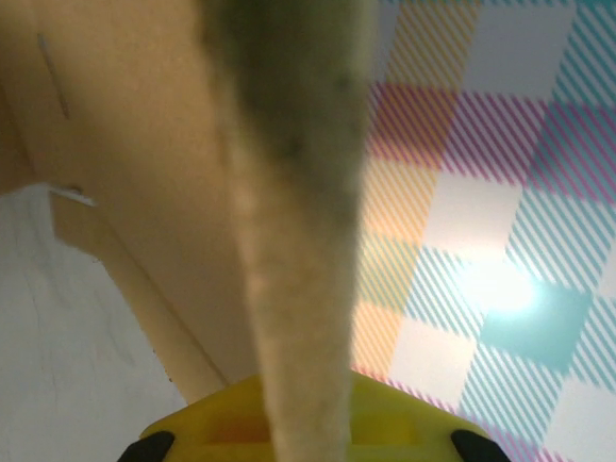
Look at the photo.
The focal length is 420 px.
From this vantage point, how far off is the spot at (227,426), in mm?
71 mm
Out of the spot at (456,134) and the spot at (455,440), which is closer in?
The spot at (455,440)
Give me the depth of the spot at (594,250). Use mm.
402 mm
